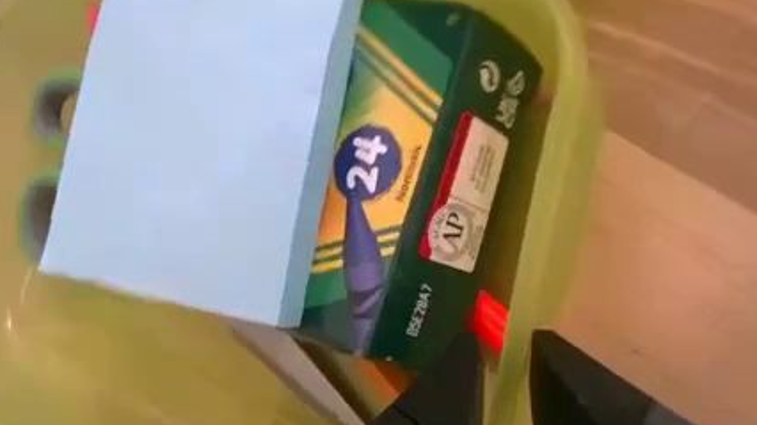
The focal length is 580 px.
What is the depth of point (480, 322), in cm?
13.2
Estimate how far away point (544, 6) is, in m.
0.131
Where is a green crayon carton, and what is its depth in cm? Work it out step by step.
Pixel: (443, 84)
Edge pixels: (388, 359), (459, 5)
Size in the image = √((459 - 388)² + (359 - 5)²) = 361 px
Physical size ≈ 7.4 cm
Distance from the camera = focal length · physical size / size in the image = 580 · 7.4 / 361 = 11.9 cm
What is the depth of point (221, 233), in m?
0.126
